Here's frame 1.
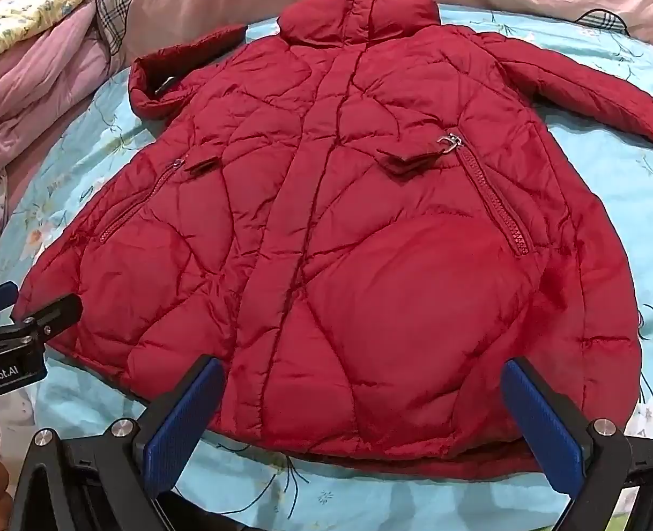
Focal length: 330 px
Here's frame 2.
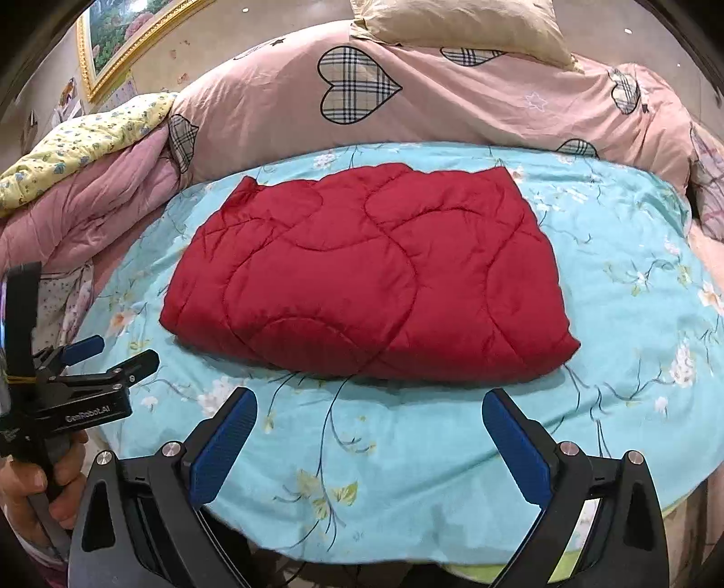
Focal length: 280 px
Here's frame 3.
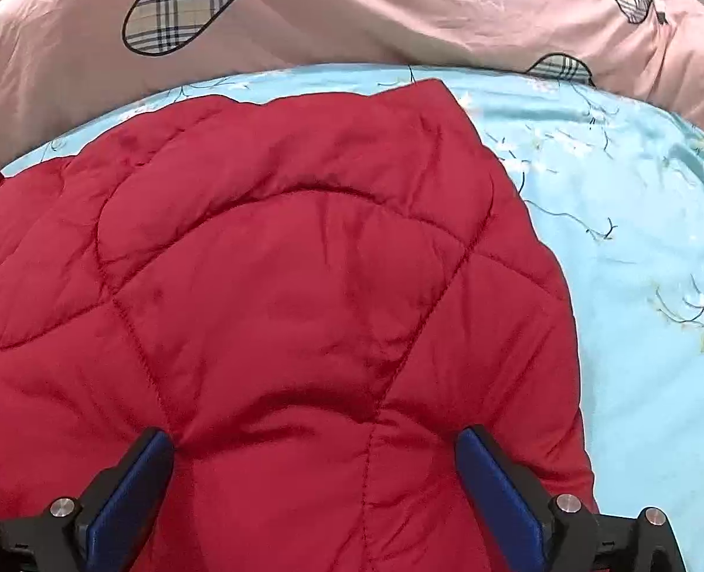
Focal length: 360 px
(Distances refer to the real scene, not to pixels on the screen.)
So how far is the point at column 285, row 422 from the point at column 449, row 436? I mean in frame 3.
Around 5.0 cm, point to point.
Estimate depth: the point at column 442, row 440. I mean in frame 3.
It's 10.0 cm away.
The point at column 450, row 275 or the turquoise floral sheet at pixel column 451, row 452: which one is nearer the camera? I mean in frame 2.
It's the turquoise floral sheet at pixel column 451, row 452.
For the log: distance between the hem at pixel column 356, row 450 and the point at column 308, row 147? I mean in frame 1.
They're about 25.7 cm apart.
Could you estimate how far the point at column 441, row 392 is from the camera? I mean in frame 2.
The camera is 24.7 cm from the point at column 441, row 392.
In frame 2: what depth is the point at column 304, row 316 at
Looks like 24.6 cm.
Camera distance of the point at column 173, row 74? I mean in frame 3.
Depth: 42.0 cm.
